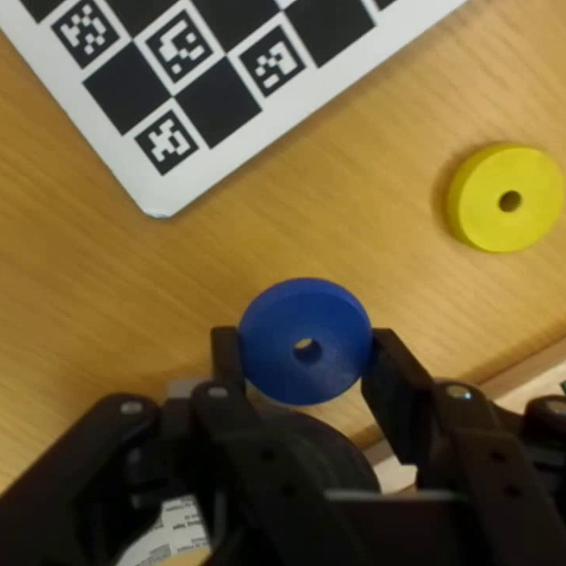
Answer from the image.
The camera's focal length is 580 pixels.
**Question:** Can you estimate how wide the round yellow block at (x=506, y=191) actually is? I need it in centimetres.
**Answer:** around 3.7 centimetres

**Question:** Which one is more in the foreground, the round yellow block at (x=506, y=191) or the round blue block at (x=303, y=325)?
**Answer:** the round blue block

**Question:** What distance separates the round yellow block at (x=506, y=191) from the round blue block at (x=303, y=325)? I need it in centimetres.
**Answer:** around 9.1 centimetres

